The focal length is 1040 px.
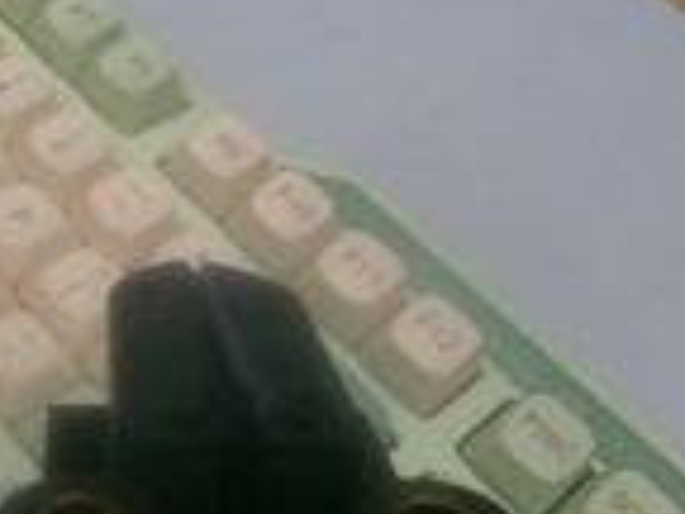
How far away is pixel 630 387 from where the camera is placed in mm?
274

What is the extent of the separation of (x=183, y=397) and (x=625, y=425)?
0.483 feet

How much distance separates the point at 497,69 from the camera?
0.354 m

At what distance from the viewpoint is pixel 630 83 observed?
37.8 centimetres

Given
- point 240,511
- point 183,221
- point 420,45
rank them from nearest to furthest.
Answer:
point 240,511
point 183,221
point 420,45

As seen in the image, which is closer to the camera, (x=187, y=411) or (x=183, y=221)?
(x=187, y=411)

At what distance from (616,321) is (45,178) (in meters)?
0.160

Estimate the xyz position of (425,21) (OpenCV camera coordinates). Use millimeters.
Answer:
(25, -77, 358)

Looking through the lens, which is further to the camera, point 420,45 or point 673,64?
point 673,64

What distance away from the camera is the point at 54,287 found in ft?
0.595

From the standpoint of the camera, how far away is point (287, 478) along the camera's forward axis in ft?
0.257

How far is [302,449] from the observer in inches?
3.10

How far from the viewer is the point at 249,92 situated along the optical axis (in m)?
0.297

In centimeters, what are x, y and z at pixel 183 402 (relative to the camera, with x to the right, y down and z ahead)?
(-1.3, 1.2, 8.4)

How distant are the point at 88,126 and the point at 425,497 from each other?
0.148 m

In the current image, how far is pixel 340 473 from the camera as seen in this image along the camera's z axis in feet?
0.262

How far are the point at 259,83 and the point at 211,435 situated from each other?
230mm

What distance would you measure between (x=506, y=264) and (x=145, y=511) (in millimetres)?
224

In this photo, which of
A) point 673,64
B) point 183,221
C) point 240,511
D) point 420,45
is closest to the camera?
point 240,511

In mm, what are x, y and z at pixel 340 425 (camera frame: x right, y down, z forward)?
(0, 13, 83)

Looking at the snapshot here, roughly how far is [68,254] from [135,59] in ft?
0.182

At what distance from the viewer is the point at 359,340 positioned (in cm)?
20.1
